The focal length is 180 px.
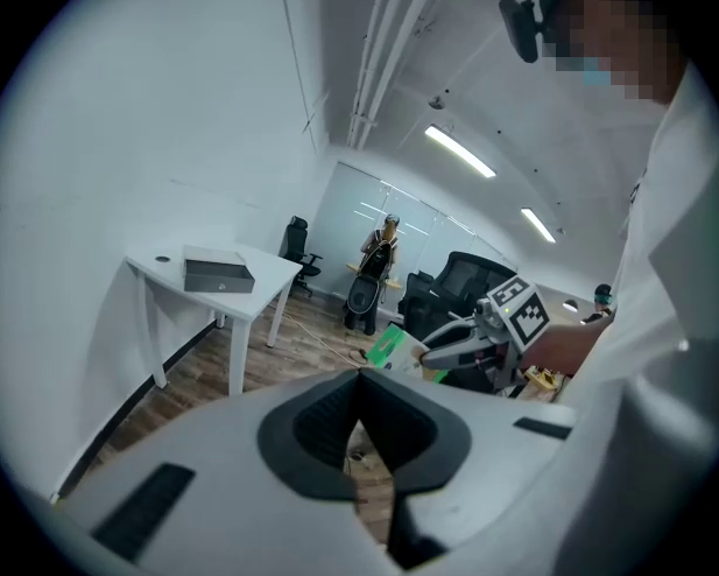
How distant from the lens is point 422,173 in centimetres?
291.6

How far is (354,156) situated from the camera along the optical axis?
272.8 cm

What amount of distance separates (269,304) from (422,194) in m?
3.260

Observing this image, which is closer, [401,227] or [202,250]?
[202,250]

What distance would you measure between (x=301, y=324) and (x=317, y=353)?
0.490 meters

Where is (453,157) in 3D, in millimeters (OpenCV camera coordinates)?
(1910, -2604, 2795)

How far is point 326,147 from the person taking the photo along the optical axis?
2.612 m

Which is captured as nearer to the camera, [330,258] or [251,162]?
[251,162]

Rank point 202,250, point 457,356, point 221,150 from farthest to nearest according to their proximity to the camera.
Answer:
point 221,150 → point 202,250 → point 457,356

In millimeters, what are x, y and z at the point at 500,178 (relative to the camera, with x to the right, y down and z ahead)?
(2932, -2241, 2705)

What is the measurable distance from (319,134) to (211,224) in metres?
2.117

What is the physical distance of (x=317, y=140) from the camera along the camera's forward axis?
1979mm

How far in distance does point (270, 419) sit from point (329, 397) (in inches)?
1.14

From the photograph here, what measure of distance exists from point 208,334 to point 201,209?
3.220 feet

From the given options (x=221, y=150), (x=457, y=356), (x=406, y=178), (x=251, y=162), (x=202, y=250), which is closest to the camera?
(x=457, y=356)

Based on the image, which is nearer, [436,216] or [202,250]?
[202,250]

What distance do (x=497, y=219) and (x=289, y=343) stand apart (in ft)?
15.598

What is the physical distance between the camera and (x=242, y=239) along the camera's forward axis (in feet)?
4.310

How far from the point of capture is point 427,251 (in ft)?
11.101

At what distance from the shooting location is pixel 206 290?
1.470ft

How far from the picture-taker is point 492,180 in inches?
112.97

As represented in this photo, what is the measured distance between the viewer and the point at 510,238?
3532mm

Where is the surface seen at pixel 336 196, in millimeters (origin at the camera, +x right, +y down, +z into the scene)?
(-414, -1642, 2909)
